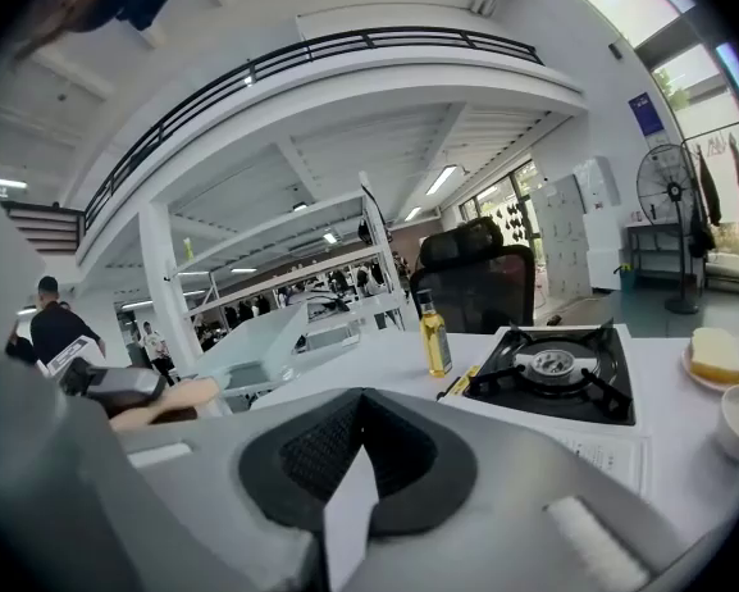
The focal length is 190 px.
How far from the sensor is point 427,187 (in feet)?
11.72

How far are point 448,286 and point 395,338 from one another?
0.995 ft

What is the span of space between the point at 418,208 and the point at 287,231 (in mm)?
3409

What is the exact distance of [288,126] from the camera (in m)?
1.14

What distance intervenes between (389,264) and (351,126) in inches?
64.72

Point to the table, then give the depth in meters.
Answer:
(377, 364), 0.565 meters

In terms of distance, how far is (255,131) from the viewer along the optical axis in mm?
1056

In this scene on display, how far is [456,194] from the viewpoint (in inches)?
162.57

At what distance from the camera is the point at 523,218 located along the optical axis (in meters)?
3.25

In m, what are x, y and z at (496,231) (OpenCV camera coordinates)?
(0.459, -0.232, 0.610)

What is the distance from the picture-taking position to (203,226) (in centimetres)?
239.6

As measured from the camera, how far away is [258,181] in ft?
6.63

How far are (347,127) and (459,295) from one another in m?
2.07

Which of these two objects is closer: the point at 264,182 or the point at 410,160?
the point at 264,182

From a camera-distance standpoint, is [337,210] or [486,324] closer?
[486,324]

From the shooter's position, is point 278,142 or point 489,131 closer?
point 278,142

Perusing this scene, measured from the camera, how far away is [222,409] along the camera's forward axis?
148.1 cm

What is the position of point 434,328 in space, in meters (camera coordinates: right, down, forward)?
(0.134, 0.067, 0.383)
